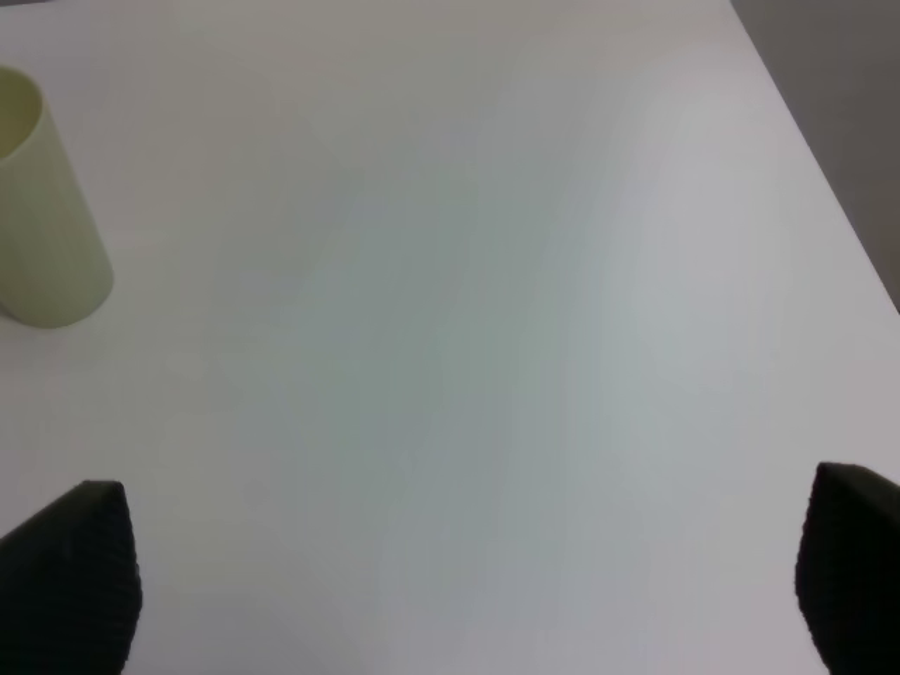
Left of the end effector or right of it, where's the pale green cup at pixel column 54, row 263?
left
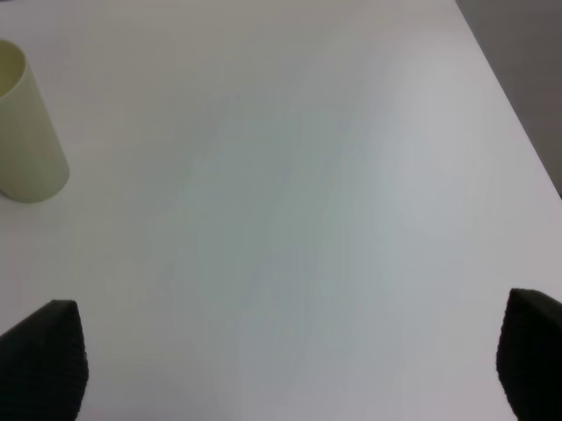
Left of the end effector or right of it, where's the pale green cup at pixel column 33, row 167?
left
